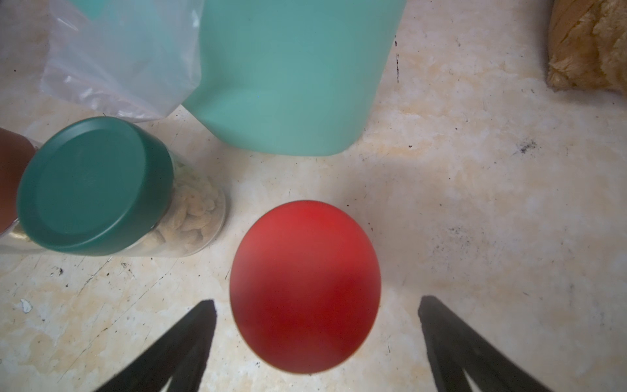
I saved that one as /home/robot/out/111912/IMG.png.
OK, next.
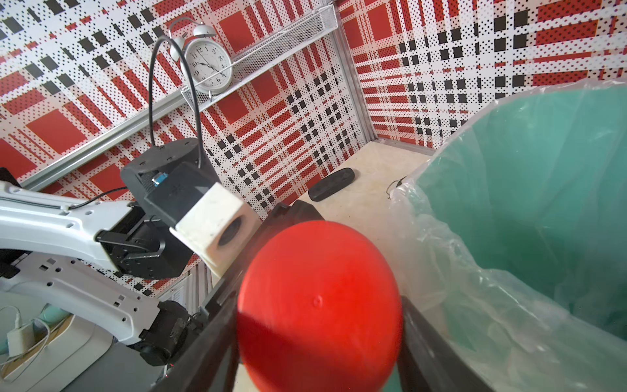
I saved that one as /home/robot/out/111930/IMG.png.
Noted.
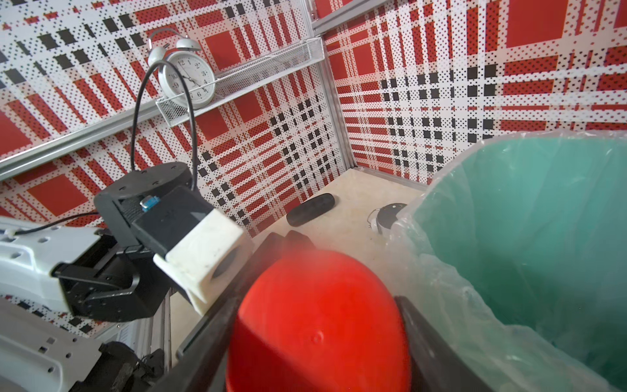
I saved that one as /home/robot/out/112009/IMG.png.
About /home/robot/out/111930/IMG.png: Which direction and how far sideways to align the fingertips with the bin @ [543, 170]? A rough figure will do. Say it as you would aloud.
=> Right by ten inches
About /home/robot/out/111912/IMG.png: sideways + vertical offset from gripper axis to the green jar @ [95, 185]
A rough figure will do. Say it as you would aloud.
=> Left by five inches / up by one inch
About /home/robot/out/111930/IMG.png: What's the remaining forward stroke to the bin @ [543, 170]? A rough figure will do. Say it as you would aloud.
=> Seven inches
